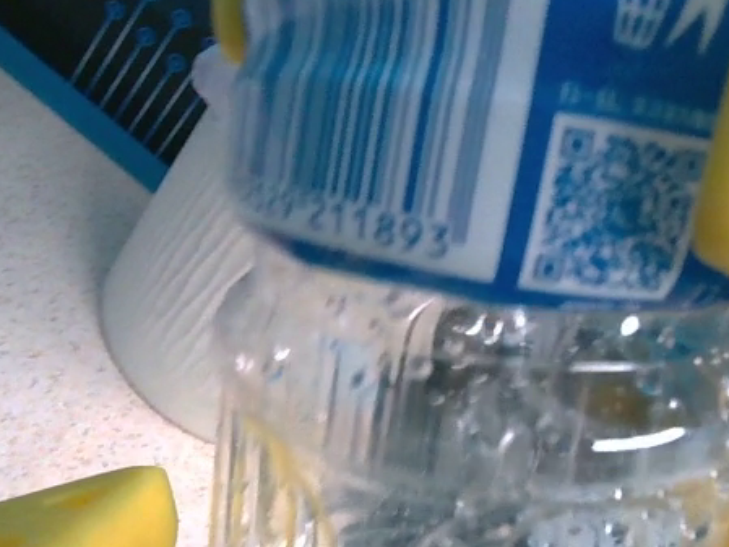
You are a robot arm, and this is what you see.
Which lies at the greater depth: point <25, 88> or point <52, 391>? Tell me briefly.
Point <25, 88> lies farther out.

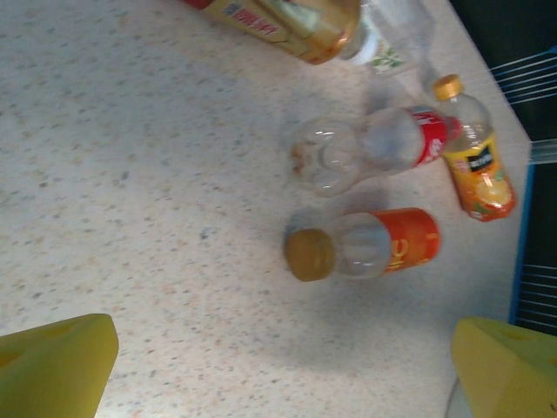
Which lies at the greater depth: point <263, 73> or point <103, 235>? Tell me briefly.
Point <263, 73> lies farther out.

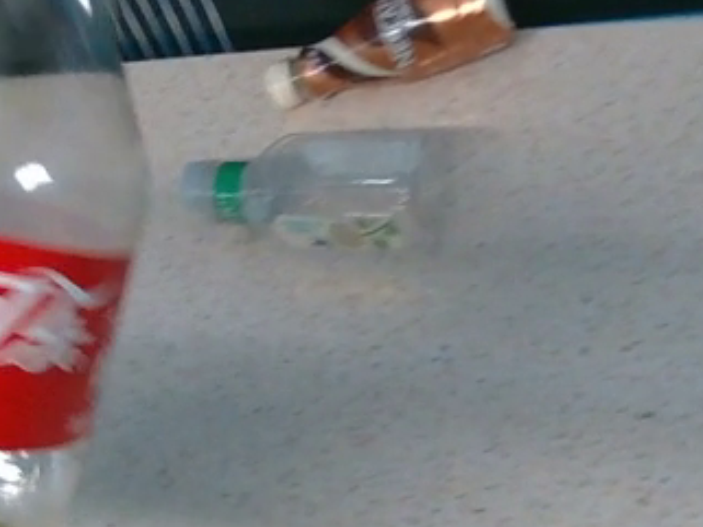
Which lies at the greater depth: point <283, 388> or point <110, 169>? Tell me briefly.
Point <283, 388> lies farther out.

